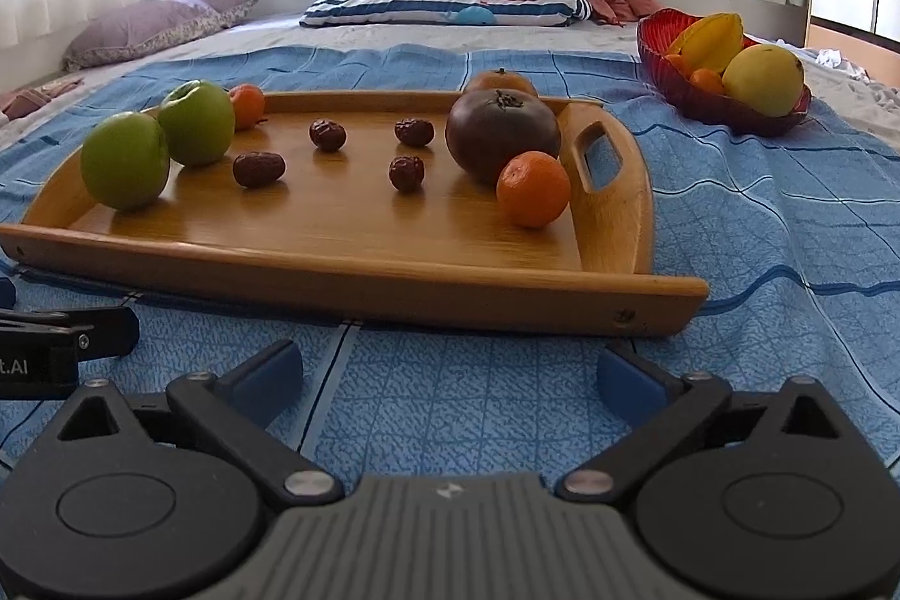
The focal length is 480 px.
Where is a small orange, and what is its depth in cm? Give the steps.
Pixel: (533, 188)
Edges: (500, 209), (564, 170)
Span in pixels = sqrt((564 - 500)^2 + (209 - 170)^2) = 75 px
Real span: about 3.5 cm
Distance from the camera = focal length * real span / span in pixels = 480 * 3.5 / 75 = 22.4 cm
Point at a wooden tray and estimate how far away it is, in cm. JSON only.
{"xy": [330, 240], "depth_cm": 22.1}
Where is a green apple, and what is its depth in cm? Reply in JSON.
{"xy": [123, 158], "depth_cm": 22.5}
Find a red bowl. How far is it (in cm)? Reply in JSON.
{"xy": [704, 106], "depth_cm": 40.7}
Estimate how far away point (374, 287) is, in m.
0.17
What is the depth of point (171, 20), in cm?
116.5
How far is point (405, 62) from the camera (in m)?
0.57
